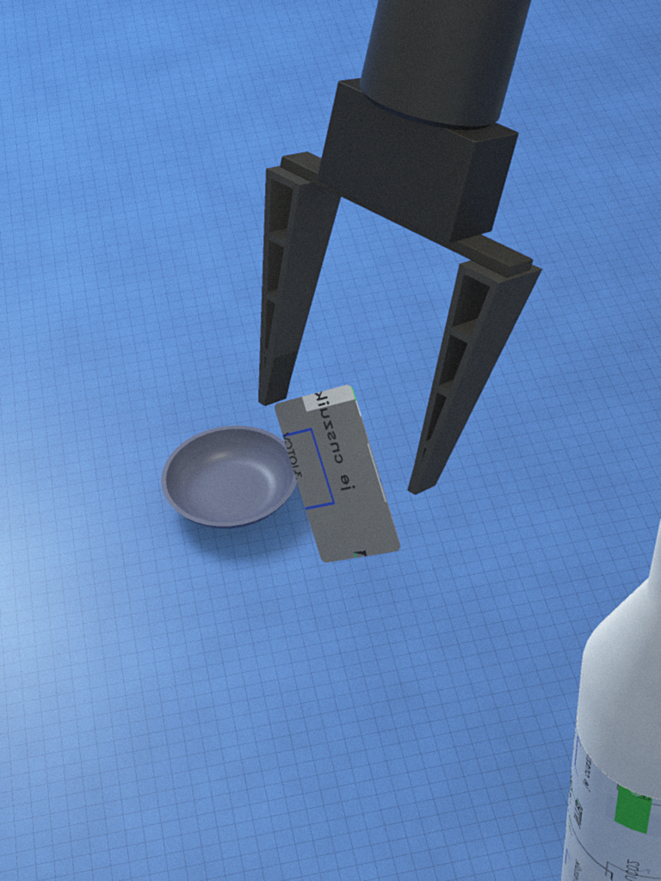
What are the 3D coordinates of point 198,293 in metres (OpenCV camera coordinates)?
(-0.093, -0.104, 1.119)

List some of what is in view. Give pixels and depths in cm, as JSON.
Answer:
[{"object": "card", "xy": [337, 475], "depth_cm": 79.4}]

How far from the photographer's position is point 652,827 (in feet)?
2.167

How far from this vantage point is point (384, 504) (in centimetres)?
77.9

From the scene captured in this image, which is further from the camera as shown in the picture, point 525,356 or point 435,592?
point 525,356

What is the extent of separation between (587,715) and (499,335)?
17.7 centimetres

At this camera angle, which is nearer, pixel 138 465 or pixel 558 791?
pixel 558 791

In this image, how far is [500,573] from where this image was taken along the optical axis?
0.925m

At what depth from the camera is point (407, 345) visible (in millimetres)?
1068

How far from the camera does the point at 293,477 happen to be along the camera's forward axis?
96.3 centimetres

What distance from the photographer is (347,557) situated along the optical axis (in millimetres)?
804

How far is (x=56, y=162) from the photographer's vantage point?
124.1cm

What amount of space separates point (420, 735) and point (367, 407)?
0.255 meters

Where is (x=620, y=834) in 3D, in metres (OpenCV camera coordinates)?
(0.124, 0.168, 0.675)

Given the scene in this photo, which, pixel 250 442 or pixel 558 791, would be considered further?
pixel 250 442

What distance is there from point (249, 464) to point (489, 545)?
0.531ft

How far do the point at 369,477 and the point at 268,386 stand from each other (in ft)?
0.228

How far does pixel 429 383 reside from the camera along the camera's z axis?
104.1cm
